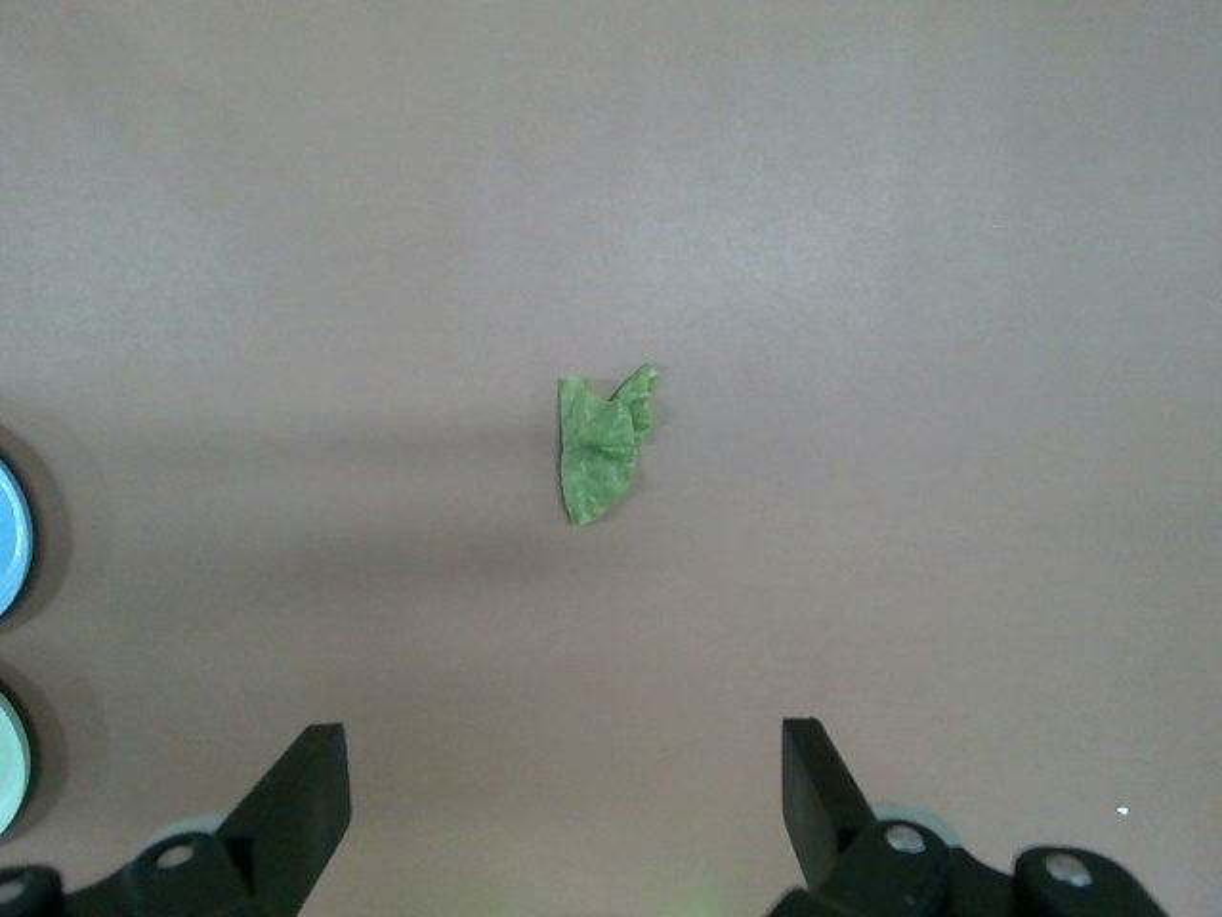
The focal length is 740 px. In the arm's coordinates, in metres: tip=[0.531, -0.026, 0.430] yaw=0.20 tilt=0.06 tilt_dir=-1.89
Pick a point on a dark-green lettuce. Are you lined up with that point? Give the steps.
Dark-green lettuce: pixel (604, 446)
Spot straight below the gripper: (613, 447)
Offset right in the picture: about -0.007 m
Offset up in the picture: about 0.001 m
Picture right, in the arm's axes = (cos(yaw), sin(yaw)) = (cos(0.20), sin(0.20)) = (0.980, 0.199)
Picture up, in the arm's axes = (-sin(yaw), cos(yaw)) = (-0.199, 0.980)
Move = offset right * picture right + offset up * picture up = -0.007 * (0.980, 0.199) + 0.001 * (-0.199, 0.980) = (-0.007, 0.000) m
New position = tip + move = (0.531, -0.026) + (-0.007, 0.000) = (0.524, -0.026) m
Length of the move = sqrt((-0.007)^2 + 0.000^2) = 0.007 m
Lined up (within 0.02 m)? 0.007 < 0.02, so yes
